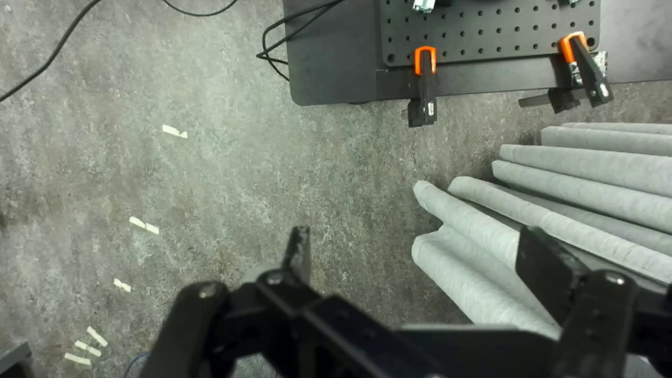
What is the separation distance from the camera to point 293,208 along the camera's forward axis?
150.6 cm

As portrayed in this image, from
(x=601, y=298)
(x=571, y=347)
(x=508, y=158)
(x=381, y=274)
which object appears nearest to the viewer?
(x=571, y=347)

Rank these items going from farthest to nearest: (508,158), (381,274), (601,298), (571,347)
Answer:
(381,274) > (508,158) > (601,298) > (571,347)

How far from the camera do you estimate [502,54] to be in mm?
548

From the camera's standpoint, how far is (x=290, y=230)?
1519mm

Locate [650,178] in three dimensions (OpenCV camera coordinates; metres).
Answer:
(0.606, -0.022, 0.747)

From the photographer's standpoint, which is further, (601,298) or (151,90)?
(151,90)

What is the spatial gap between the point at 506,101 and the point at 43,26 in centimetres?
173.5

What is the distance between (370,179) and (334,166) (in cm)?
14.8

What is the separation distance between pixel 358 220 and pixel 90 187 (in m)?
1.07

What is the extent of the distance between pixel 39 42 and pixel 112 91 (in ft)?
1.01

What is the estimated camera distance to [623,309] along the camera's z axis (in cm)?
9.3

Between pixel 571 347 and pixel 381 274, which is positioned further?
pixel 381 274

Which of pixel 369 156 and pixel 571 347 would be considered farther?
pixel 369 156

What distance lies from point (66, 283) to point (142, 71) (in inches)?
36.52

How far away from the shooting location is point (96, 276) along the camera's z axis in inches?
62.16

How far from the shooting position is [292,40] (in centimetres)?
56.6

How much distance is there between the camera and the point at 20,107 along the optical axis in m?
1.49

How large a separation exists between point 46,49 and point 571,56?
1.71 metres

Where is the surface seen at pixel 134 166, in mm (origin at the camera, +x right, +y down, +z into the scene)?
(-792, -90, 1507)

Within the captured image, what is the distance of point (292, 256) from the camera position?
13.0 cm

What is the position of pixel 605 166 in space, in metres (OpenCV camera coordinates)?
(0.605, -0.052, 0.869)

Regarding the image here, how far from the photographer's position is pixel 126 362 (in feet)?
5.32
